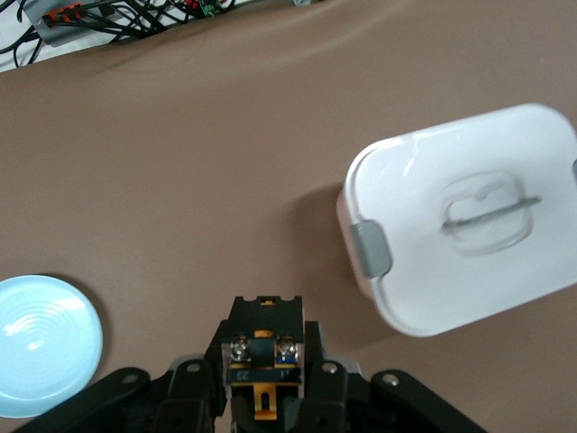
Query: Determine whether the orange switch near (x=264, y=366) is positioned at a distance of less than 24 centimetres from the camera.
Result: Yes
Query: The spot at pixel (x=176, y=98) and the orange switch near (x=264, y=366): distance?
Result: 508 millimetres
